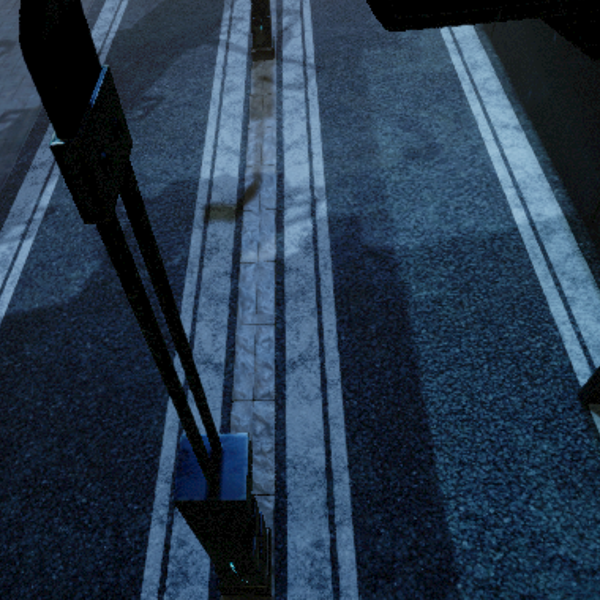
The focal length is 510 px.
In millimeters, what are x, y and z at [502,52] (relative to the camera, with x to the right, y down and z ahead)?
(3926, -4764, 11532)

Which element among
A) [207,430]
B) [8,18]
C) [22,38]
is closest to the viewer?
[22,38]

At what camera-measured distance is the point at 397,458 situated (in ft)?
18.9

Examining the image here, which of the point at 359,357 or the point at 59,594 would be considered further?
the point at 359,357

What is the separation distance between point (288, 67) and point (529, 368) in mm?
8754

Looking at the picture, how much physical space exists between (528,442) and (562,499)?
0.69 metres

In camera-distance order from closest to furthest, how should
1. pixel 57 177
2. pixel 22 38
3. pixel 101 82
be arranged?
pixel 22 38, pixel 101 82, pixel 57 177

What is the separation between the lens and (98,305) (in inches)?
294

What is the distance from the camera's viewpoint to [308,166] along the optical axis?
9.63 metres

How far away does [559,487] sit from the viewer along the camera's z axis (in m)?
5.53

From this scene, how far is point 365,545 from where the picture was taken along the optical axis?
16.7ft

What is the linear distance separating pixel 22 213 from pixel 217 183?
3.60 meters

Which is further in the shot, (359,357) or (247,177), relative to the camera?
(247,177)

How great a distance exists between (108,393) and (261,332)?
2.25 metres

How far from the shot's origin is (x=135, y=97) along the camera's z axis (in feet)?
38.3

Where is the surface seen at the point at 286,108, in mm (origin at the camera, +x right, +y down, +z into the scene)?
(-350, -3793, 11056)

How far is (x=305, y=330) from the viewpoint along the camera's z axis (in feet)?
23.2

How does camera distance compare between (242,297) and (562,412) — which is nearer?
(562,412)

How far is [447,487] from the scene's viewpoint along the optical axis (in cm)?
552

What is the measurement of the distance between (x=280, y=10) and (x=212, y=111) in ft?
15.8

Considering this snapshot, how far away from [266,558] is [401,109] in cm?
886

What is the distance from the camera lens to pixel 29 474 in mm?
5602

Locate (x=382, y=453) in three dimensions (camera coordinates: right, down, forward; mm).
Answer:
(946, 1802, 5791)
